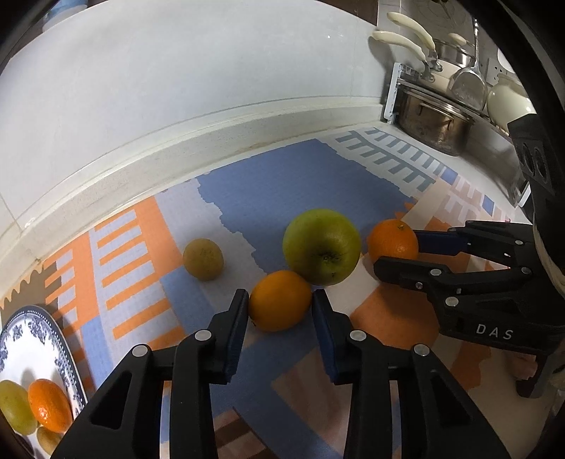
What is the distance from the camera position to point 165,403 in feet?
0.279

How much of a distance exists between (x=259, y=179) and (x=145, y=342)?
0.611ft

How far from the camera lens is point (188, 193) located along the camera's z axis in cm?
20.6

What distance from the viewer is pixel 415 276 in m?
0.110

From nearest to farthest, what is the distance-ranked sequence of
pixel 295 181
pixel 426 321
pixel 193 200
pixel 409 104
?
pixel 426 321 < pixel 193 200 < pixel 295 181 < pixel 409 104

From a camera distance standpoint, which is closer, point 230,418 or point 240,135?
point 230,418

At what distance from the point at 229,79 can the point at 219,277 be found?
230mm

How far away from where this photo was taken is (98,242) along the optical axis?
0.158 metres

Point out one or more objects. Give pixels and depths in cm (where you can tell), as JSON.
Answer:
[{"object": "blue-and-white plate", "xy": [53, 350]}, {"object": "big green apple", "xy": [321, 246], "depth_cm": 11.7}, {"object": "small brownish-yellow fruit", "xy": [203, 258], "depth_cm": 13.3}, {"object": "steel pot", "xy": [434, 124], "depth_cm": 32.3}]

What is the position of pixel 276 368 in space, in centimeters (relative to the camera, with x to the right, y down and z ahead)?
(-0.2, 7.2, 10.7)

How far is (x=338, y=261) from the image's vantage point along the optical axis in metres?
0.119

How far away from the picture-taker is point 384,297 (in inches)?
5.37

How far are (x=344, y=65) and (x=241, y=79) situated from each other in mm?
214

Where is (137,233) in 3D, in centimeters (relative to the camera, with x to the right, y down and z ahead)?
(-13.1, -0.6, 16.9)

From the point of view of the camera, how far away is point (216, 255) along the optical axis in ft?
0.454

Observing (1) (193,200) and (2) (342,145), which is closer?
(1) (193,200)

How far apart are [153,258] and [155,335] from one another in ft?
0.213

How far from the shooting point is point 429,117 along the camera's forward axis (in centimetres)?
32.1
